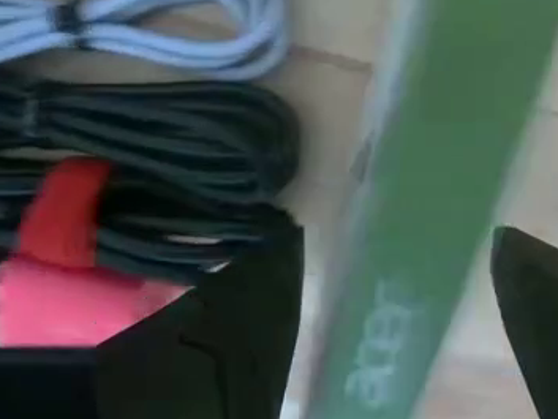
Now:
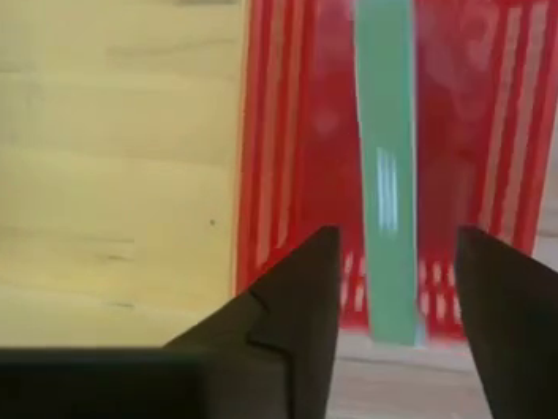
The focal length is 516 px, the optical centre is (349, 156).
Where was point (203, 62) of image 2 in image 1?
out of view
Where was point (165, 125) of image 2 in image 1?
out of view
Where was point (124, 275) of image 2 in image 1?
out of view
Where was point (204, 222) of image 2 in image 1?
out of view
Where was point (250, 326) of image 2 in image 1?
on the gripper
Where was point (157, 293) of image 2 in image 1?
out of view
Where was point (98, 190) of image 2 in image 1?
out of view
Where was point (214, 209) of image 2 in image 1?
out of view
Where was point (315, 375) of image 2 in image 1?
on the gripper
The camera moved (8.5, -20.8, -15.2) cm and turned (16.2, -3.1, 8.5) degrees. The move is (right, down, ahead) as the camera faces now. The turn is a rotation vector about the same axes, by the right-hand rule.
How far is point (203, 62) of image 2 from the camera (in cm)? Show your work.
Same point in image 1: out of view, so can't triangulate
Estimated depth ≈ 25.1 cm
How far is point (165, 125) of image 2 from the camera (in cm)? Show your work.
Same point in image 1: out of view, so can't triangulate
Estimated depth ≈ 25.8 cm
